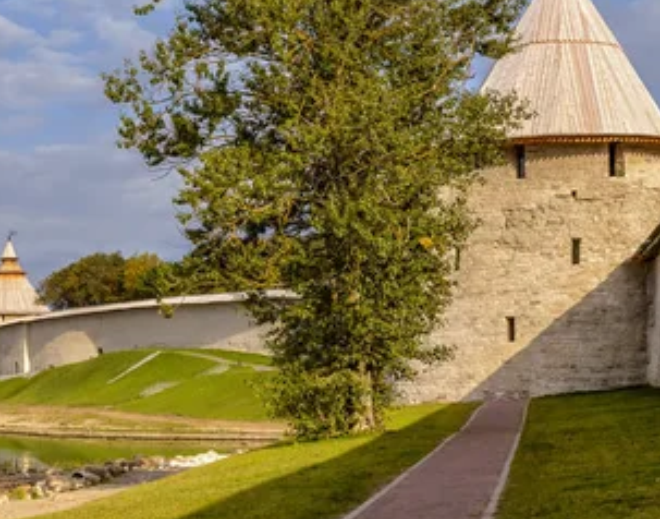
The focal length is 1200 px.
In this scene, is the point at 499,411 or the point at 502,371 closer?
the point at 499,411

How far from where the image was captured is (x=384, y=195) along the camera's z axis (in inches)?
967

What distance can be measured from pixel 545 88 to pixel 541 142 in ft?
8.57

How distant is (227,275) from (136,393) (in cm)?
4385

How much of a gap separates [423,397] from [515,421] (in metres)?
12.4

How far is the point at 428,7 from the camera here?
26.3 meters

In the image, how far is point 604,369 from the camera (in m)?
39.7

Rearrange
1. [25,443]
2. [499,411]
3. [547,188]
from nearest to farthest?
[499,411] < [547,188] < [25,443]

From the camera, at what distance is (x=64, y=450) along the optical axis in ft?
150

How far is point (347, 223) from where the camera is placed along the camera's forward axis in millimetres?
23279

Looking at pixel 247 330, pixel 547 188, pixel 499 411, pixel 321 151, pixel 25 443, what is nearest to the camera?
pixel 321 151

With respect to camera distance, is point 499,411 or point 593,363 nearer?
point 499,411

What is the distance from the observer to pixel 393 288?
24.3 metres

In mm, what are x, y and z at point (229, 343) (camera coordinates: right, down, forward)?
(-5929, 4967, 70830)

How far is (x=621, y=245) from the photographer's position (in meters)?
39.6

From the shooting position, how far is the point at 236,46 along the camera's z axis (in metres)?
24.9

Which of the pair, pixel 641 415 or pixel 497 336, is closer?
pixel 641 415

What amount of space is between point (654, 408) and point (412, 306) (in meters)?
6.34

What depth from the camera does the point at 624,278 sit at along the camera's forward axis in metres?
39.8

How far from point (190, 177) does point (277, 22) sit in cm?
355

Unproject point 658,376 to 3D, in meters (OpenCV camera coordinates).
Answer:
(9.88, 3.50, 35.82)

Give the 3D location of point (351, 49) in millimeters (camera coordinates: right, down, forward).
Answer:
(444, -4262, 24596)

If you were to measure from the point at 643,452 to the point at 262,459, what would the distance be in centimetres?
769
